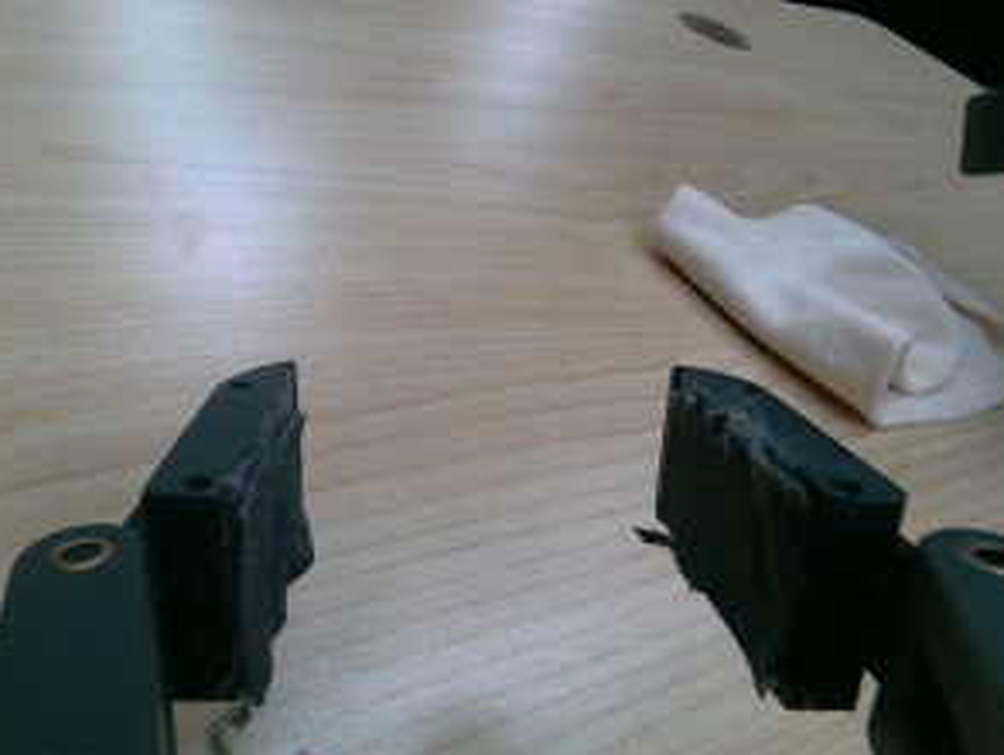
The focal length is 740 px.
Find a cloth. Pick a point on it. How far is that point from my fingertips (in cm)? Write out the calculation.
Where the fingertips would meet: pixel (473, 459), depth ~ 11.4 cm
Cloth: pixel (845, 298), depth ~ 22.1 cm
Forward = object depth - fingertip depth = 22.1 - 11.4 = 10.7 cm
Right of the fingertips ~ 12.1 cm
Down from the fingertips ~ -4.1 cm
Straight-line distance = sqrt(forward**2 + right**2 + down**2) = sqrt(10.7**2 + 12.1**2 + (-4.1)**2) = 16.7 cm
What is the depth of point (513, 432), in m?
0.167
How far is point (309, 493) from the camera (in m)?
0.141
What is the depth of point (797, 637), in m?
0.074
